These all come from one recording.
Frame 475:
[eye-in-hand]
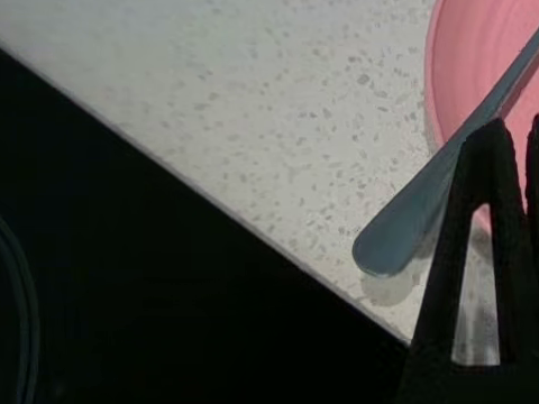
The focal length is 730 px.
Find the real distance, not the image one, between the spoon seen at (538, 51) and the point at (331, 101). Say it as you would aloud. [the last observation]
Eighty-four millimetres
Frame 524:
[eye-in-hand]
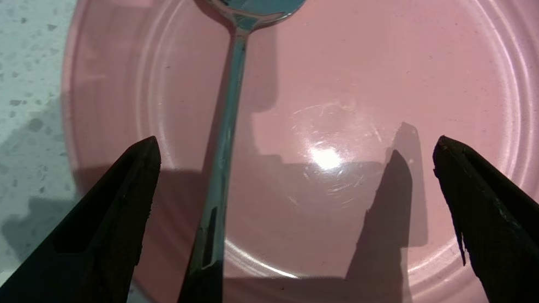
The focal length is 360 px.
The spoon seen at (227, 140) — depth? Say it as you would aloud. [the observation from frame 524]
One hundred twenty-four millimetres
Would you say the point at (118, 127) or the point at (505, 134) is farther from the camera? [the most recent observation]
The point at (505, 134)
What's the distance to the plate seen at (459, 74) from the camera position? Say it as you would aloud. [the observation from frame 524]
One hundred fifty-three millimetres
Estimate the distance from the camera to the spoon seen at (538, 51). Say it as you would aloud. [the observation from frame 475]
Two hundred fifty-four millimetres
